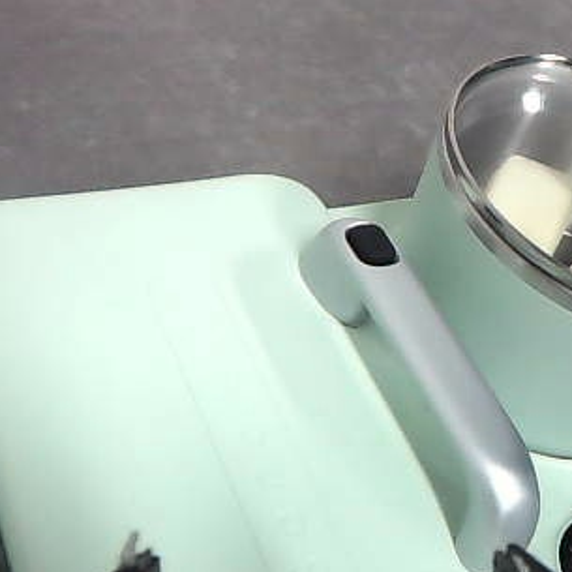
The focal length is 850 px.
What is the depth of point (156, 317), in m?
0.31
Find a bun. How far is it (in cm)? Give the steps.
Position in the image: (535, 199)
Edges: (496, 175), (565, 220)
Size in pixels = √((565 - 496)² + (220 - 175)²) = 82 px
Physical size ≈ 3.5 cm
Depth = focal length · physical size / size in pixels = 850 · 3.5 / 82 = 36.3 cm
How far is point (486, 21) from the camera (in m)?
0.69
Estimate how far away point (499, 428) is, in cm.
27.4
